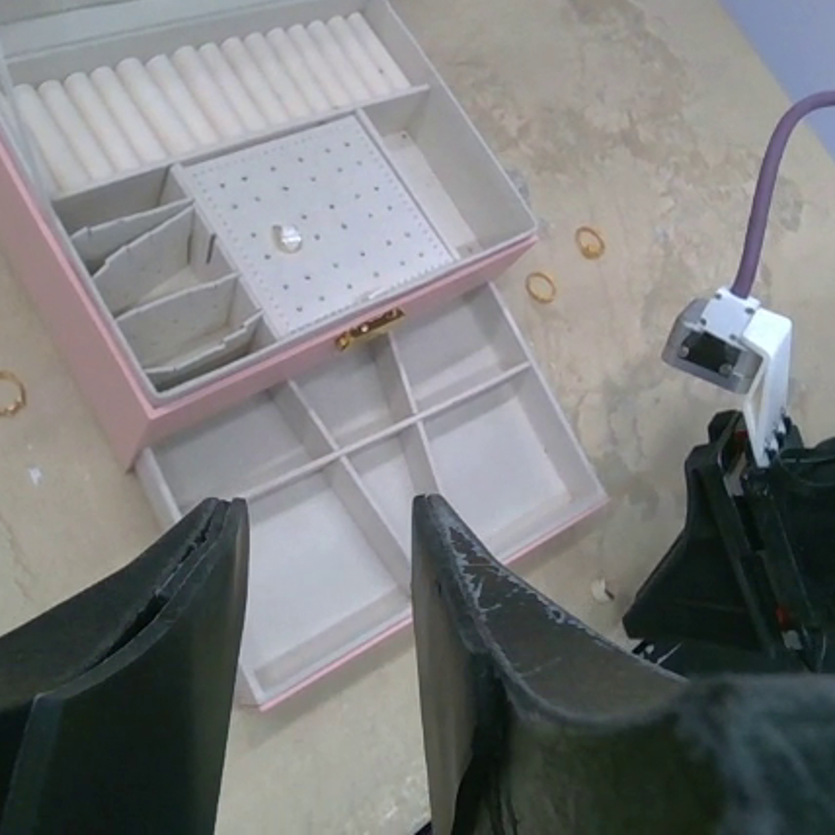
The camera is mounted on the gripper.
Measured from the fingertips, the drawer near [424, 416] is 28 cm away.
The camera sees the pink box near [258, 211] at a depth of 38 cm.
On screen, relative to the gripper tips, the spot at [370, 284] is higher.
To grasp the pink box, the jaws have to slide left.
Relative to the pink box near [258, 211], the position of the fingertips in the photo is lower.
